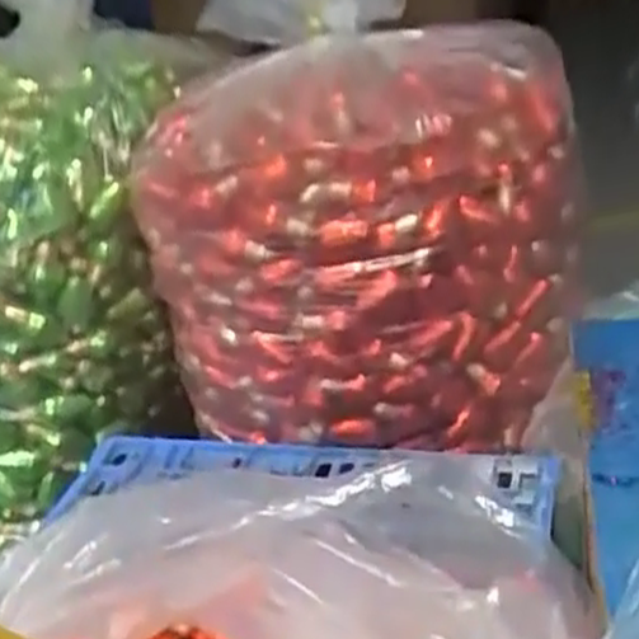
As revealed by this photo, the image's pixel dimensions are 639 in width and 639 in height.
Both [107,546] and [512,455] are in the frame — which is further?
[512,455]

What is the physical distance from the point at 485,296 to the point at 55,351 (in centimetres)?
57.2

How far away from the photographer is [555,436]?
123.3 centimetres

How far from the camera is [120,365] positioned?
4.600ft

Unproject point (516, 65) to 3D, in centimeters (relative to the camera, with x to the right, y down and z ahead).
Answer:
(26.6, -34.3, 130.3)

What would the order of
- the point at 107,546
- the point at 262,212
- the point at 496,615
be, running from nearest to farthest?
the point at 496,615, the point at 107,546, the point at 262,212

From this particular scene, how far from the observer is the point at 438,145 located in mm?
1071

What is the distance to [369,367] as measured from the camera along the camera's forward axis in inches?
45.44

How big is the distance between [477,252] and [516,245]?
96mm

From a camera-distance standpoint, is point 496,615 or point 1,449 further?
point 1,449

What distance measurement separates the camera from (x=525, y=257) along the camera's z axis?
46.63 inches

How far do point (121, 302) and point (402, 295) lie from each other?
0.430 metres

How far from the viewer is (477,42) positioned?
1.299m

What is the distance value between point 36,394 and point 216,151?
1.418ft

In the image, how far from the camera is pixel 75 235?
1260 mm

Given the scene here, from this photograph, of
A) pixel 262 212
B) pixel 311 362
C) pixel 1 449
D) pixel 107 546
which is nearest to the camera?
pixel 107 546

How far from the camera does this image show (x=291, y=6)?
1.325 metres

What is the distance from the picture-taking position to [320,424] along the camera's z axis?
1217 mm

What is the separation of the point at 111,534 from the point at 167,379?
73.2 cm

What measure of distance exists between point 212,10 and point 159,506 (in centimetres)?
96.3

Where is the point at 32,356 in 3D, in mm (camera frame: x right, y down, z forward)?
(-381, 49, 1305)

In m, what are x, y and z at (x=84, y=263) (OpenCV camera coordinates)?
(-0.305, -0.073, 1.278)

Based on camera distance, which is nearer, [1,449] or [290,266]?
[290,266]
